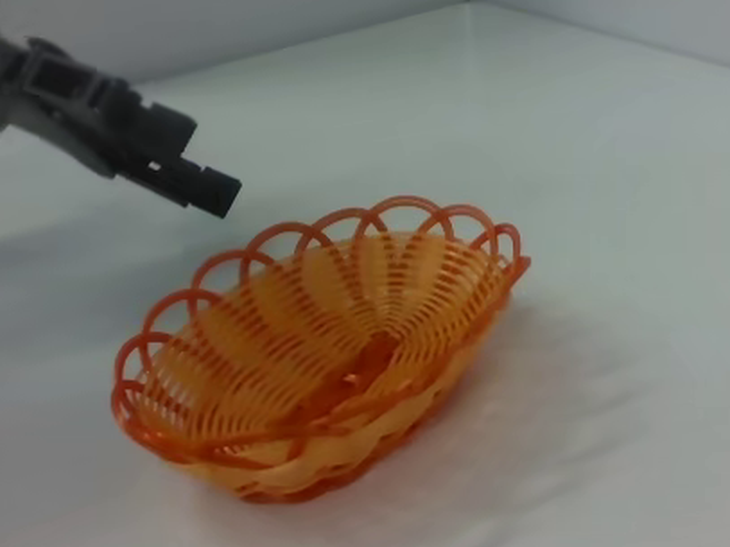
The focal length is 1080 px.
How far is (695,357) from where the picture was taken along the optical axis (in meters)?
0.413

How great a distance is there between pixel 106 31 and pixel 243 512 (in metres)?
0.584

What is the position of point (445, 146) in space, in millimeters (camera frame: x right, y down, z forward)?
(48, -77, 651)

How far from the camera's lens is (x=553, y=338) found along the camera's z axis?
1.442 feet

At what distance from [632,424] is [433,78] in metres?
0.438

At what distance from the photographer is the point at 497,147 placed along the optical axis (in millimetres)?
635

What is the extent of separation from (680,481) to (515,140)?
12.67 inches

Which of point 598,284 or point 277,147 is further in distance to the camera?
point 277,147

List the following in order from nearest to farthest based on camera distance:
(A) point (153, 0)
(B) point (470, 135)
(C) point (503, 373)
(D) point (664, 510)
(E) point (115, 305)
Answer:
1. (D) point (664, 510)
2. (C) point (503, 373)
3. (E) point (115, 305)
4. (B) point (470, 135)
5. (A) point (153, 0)

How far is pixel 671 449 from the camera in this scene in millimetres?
367

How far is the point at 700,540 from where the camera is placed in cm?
32.9

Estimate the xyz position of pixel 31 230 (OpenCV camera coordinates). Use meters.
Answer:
(-0.193, -0.025, 0.625)

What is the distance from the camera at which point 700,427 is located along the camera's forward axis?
376 mm

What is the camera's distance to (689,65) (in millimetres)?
716

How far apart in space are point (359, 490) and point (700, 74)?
44.1 centimetres

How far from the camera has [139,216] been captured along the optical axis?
24.45 inches

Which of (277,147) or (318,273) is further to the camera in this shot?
(277,147)
